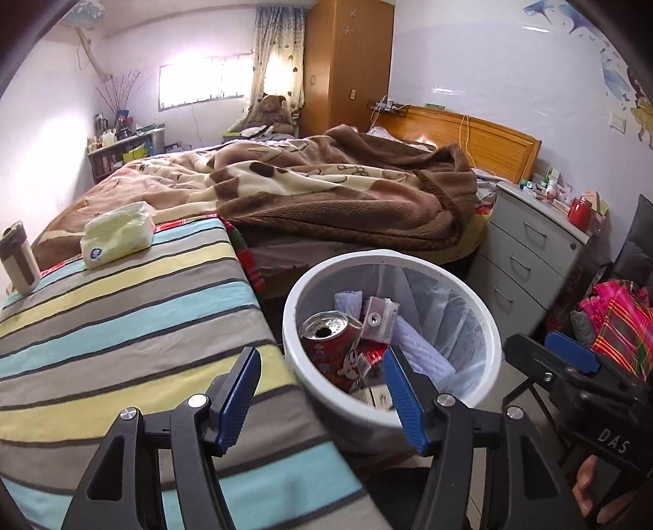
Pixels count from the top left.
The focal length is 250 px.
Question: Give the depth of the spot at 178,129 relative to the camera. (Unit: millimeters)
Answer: Its depth is about 1860 millimeters.

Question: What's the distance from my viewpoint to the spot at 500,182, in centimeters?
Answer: About 68.7 centimeters from the camera.

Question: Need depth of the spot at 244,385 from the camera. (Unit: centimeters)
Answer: 9.2 centimeters.

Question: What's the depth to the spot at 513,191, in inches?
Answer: Close to 25.2 inches.

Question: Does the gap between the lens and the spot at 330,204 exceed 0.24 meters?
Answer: Yes.

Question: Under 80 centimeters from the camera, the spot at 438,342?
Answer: Yes.

